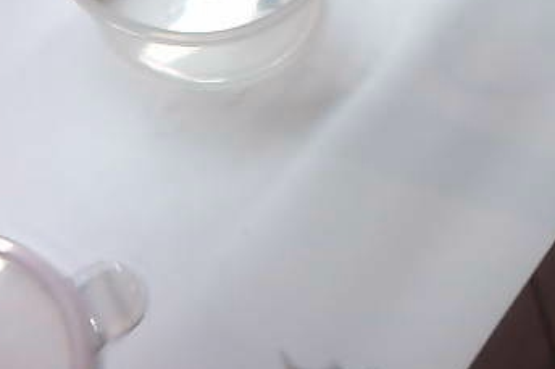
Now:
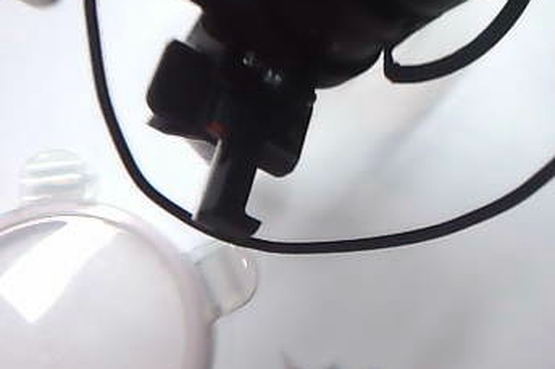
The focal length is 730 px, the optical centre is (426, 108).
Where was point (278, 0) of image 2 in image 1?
moved
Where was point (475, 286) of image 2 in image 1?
[373, 294]
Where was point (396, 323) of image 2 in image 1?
[294, 336]
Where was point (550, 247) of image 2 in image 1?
[448, 251]
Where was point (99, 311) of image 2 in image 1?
out of view
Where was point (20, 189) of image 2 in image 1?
out of view
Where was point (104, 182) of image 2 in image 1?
out of view
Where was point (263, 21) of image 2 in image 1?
moved
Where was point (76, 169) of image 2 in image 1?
out of view
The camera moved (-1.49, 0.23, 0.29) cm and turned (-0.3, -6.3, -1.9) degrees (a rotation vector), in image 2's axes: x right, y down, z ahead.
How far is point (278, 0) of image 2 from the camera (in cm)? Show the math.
Same point in image 1: it moved, so can't triangulate
Depth ≈ 23.8 cm
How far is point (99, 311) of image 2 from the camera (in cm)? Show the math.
Same point in image 1: out of view, so can't triangulate
Depth ≈ 38.4 cm
